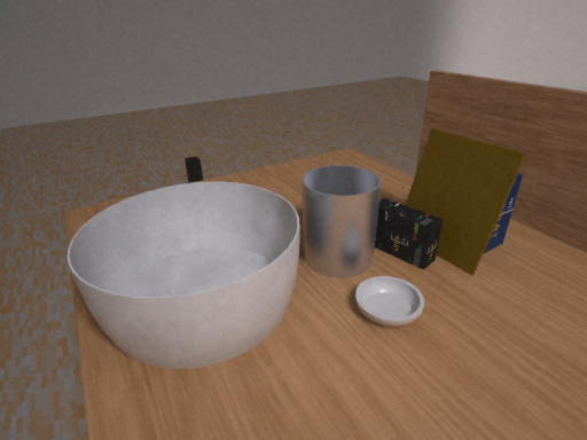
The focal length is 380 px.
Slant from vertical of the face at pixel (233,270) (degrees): 90°
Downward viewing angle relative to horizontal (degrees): 29°
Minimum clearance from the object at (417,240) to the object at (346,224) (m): 0.006m
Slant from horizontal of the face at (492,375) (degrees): 0°
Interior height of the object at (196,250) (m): 0.088m
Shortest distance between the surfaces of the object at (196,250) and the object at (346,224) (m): 0.021m
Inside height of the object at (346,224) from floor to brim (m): 0.103m
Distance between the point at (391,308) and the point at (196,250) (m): 0.255m
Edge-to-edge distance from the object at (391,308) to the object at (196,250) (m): 0.064m
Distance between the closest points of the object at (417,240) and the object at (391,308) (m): 0.053m
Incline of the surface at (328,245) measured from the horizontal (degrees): 89°
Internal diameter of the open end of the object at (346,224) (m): 0.084m
